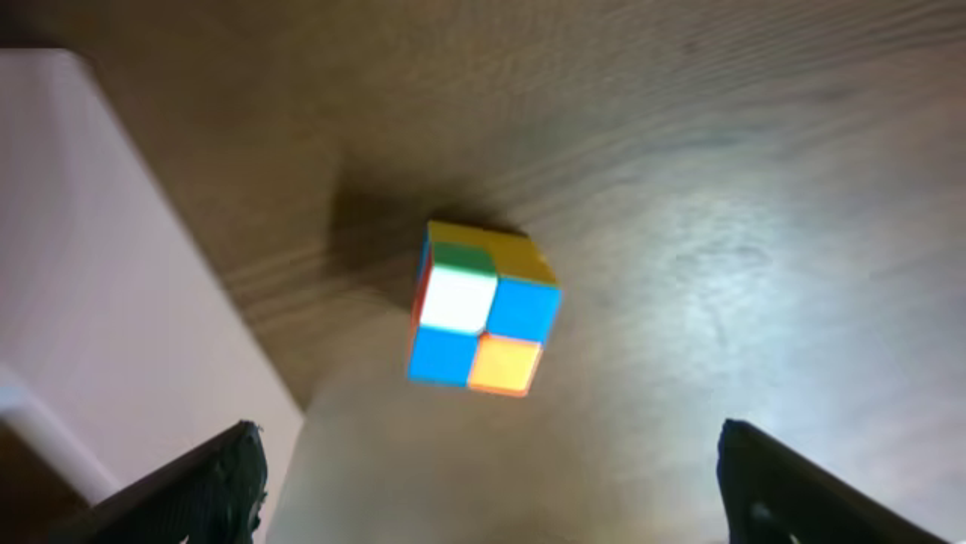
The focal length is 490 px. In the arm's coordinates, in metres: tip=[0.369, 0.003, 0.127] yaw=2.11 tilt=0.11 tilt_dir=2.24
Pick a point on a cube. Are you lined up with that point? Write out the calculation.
Cube: pixel (488, 293)
Going straight down, the gripper lands at: (453, 265)
Offset right in the picture: about 0.013 m
Offset up in the picture: about -0.010 m
Picture right, in the arm's axes = (cos(yaw), sin(yaw)) = (cos(2.11), sin(2.11)) = (-0.513, 0.858)
Picture up, in the arm's axes = (-sin(yaw), cos(yaw)) = (-0.858, -0.513)
Move = offset right * picture right + offset up * picture up = 0.013 * (-0.513, 0.858) + (-0.010) * (-0.858, -0.513) = (0.002, 0.016) m
Target = tip + move = (0.369, 0.003) + (0.002, 0.016) = (0.371, 0.019) m
Distance to move = sqrt(0.002^2 + 0.016^2) = 0.016 m
Lined up (within 0.02 m)? 0.016 < 0.02, so yes
